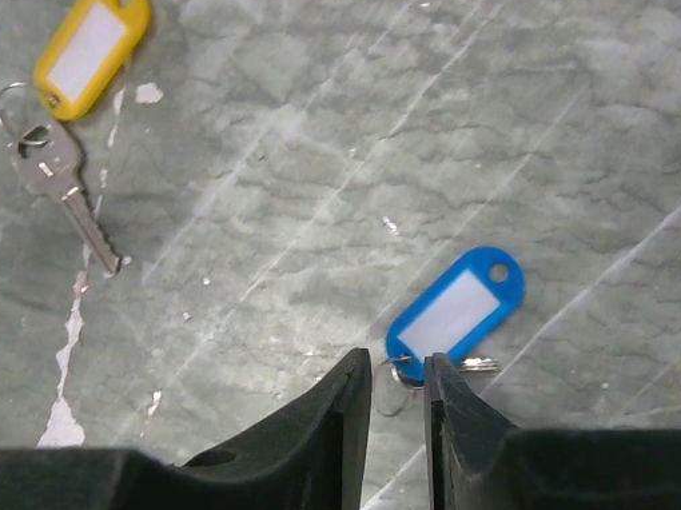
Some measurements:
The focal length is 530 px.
### If this image were a map with north pointing up, which of the yellow tag seen at (100, 34) or the small key seen at (47, 167) would lie further north?
The yellow tag.

### Using column numbers that increase to the right, is the column of the blue tag seen at (480, 289) the bigger number compared with the yellow tag seen at (100, 34)?
Yes.

### To place a cup beside the blue tag seen at (480, 289) on the side away from the small key seen at (47, 167), should it go right or left of the blue tag seen at (480, 289) in the image?
Right.

### If the image is covered over from the bottom upward, is the yellow tag seen at (100, 34) hidden before the blue tag seen at (480, 289)?
No.

